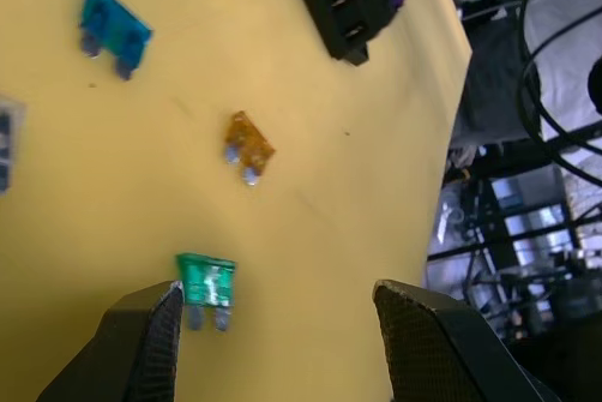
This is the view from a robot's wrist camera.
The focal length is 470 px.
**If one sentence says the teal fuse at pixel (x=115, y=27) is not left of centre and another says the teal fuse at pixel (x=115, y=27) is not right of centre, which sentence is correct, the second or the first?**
The second

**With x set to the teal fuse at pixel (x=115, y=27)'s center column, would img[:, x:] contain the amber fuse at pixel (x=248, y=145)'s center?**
Yes

